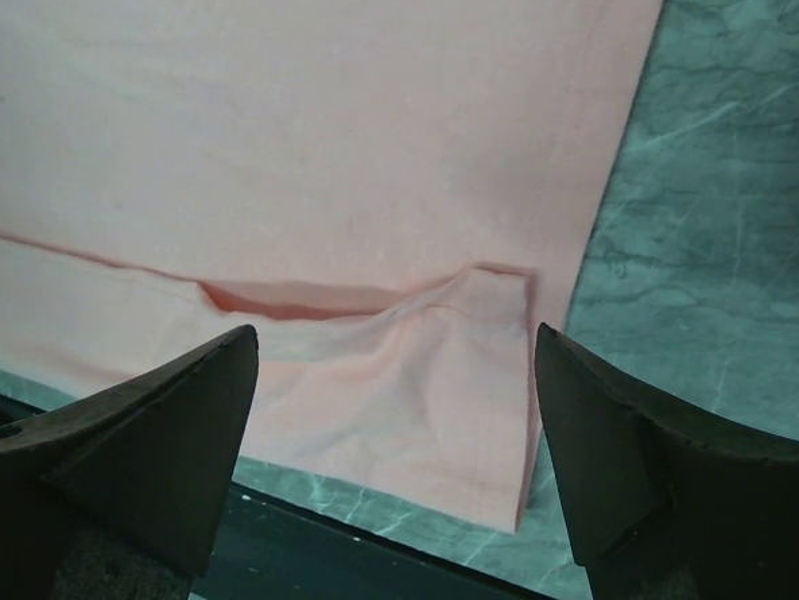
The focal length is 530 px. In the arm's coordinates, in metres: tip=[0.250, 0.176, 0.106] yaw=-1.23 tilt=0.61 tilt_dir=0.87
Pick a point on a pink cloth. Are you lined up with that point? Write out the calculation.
Pink cloth: at (342, 154)
Where the gripper would land if it went straight down: (475, 243)
Gap right in the picture ~ -0.061 m
Gap up in the picture ~ 0.037 m
Picture right, in the arm's axes = (cos(yaw), sin(yaw)) = (cos(-1.23), sin(-1.23)) = (0.334, -0.942)
Picture up, in the arm's axes = (-sin(yaw), cos(yaw)) = (0.942, 0.334)
Move = gap right * picture right + gap up * picture up = -0.061 * (0.334, -0.942) + 0.037 * (0.942, 0.334) = (0.014, 0.070) m
New position = tip + move = (0.250, 0.176) + (0.014, 0.070) = (0.264, 0.246) m
Distance to move = sqrt(0.014**2 + 0.070**2) = 0.071 m
Lined up (within 0.02 m)? 0.071 >= 0.02, so no
